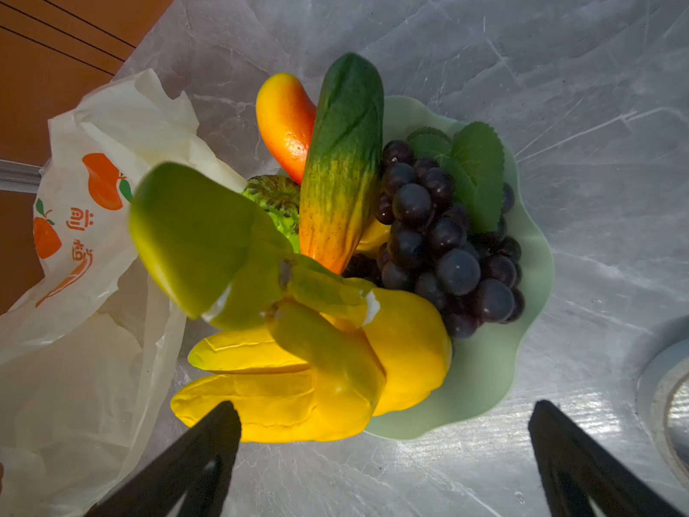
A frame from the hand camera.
To find the pale green dish at column 485, row 380 in a copy of this photo flipped top-to-bottom, should you look on the left or right?
Answer:
Right
Cropping steadily from the left border, which object starts losing pixels first: the mango at column 284, row 121 or the grapes at column 442, row 241?
Answer:
The mango
To stack the grapes at column 442, row 241 on top of the mango at column 284, row 121, which way across the picture must the grapes at column 442, row 241 be moved, left or right?
Answer:
Left
